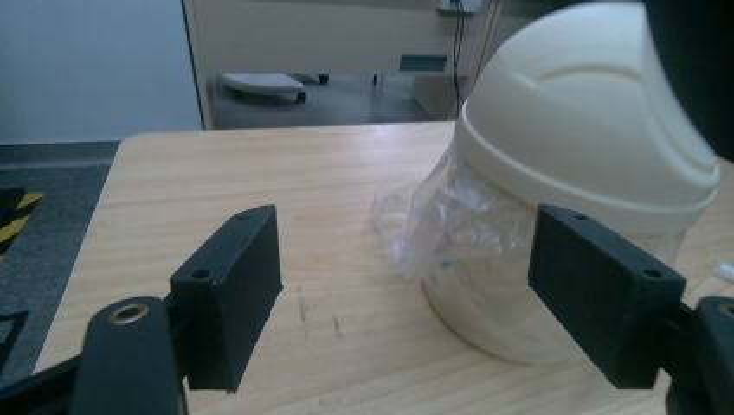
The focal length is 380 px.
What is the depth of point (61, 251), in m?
1.033
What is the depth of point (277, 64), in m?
1.398
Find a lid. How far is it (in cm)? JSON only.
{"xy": [577, 134], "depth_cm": 16.0}
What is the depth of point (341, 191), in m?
0.379
